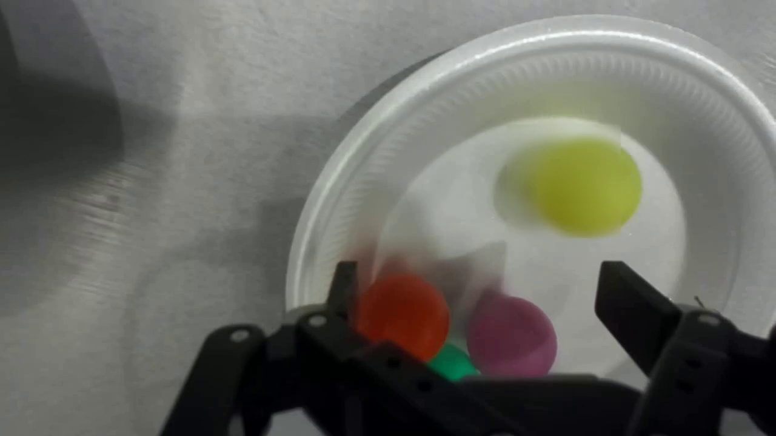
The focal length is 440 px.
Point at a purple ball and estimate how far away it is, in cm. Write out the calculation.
Location: (513, 336)
Edge pixels: (465, 331), (556, 336)
Size in the image = sqrt((556 - 465)^2 + (336 - 331)^2) = 91 px
Physical size ≈ 3.9 cm
Distance = focal length * physical size / size in the image = 440 * 3.9 / 91 = 18.9 cm
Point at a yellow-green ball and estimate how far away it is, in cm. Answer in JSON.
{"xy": [585, 188], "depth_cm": 17.9}
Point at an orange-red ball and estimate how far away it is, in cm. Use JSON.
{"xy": [403, 315], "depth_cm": 17.1}
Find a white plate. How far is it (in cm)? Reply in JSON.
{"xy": [710, 180], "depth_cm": 19.4}
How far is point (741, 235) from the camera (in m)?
0.202
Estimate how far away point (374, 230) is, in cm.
19.0
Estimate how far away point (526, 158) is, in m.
0.191
